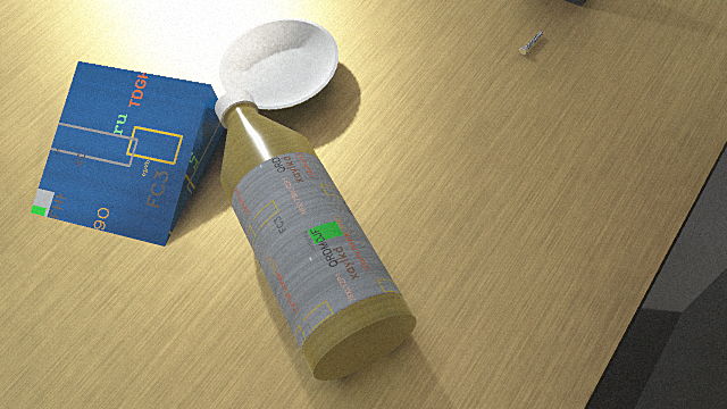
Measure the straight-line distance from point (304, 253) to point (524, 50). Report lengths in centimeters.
roughly 26.7 cm

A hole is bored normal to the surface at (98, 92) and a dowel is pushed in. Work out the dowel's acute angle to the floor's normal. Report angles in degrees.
roughly 20°

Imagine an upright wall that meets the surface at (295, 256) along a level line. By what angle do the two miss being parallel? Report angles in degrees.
roughly 70°

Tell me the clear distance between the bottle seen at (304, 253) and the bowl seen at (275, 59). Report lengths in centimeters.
roughly 0.6 cm

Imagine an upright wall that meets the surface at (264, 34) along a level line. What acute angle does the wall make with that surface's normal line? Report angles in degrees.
roughly 46°

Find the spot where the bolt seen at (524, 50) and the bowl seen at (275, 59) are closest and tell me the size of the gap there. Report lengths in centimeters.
roughly 14.9 cm

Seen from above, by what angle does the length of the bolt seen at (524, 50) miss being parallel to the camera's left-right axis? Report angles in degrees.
roughly 48°

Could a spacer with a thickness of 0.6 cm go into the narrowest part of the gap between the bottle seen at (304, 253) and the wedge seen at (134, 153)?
yes

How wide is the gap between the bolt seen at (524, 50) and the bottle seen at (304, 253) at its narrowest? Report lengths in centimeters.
roughly 19.7 cm

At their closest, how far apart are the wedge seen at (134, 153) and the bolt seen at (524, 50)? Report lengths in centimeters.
roughly 24.7 cm

